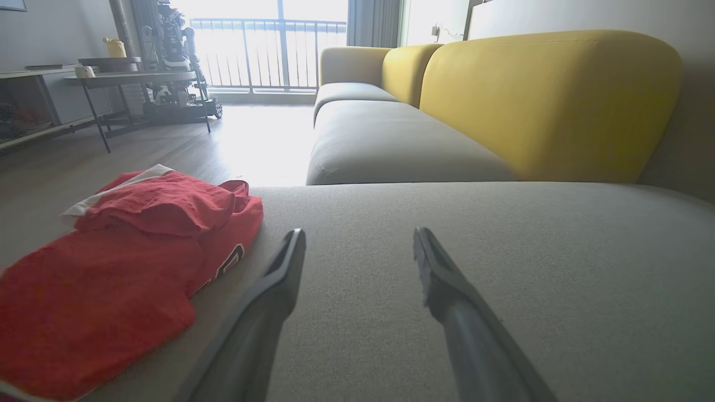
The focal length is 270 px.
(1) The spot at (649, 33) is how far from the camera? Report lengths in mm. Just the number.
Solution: 649
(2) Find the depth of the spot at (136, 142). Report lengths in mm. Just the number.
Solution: 1828
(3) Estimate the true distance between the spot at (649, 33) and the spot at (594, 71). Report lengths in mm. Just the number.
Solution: 284
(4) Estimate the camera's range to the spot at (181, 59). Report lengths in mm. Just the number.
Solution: 2172
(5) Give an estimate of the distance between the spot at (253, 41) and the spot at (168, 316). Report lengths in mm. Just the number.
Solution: 3477
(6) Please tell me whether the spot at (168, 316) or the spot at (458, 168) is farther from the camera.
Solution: spot at (458, 168)
